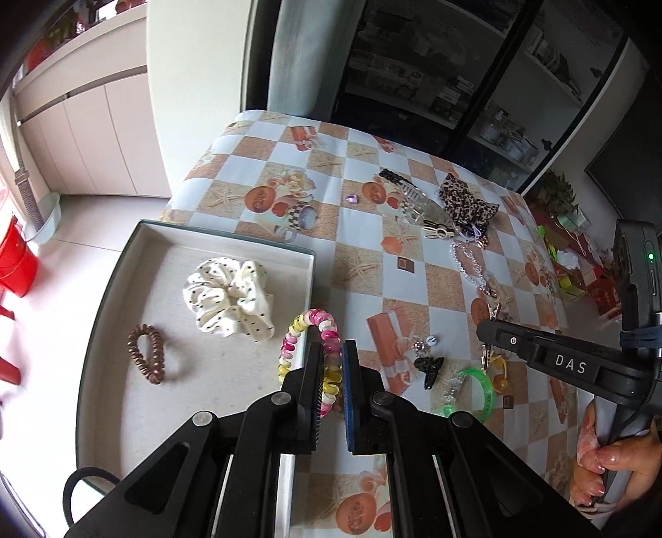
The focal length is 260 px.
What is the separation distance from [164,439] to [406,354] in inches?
10.61

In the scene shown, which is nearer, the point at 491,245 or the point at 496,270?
the point at 496,270

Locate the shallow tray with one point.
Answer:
(107, 299)

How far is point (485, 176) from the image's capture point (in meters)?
0.907

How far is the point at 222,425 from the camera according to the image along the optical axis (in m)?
0.063

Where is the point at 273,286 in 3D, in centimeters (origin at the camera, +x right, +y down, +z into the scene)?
(-6.5, 0.4, 26.8)

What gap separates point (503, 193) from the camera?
0.521m

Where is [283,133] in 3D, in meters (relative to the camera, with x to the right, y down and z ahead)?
(-0.095, -0.281, 0.416)

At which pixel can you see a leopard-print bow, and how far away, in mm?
(466, 199), 386 mm

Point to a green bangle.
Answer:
[476, 389]

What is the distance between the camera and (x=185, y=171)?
1.990 ft

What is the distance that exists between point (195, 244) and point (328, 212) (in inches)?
7.13

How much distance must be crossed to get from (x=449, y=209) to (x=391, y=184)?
4.20 inches

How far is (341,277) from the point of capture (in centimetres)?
30.0

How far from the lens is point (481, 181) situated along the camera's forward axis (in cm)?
51.6

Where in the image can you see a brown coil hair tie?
(146, 354)

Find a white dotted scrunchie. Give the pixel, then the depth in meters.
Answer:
(228, 298), 0.217 meters

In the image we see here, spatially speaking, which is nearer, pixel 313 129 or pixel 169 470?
pixel 169 470

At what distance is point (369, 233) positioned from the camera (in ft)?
1.122

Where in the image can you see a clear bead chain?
(470, 261)

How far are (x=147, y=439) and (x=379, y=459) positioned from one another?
23.0cm

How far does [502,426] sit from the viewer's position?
248 mm

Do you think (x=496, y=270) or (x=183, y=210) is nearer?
(x=183, y=210)
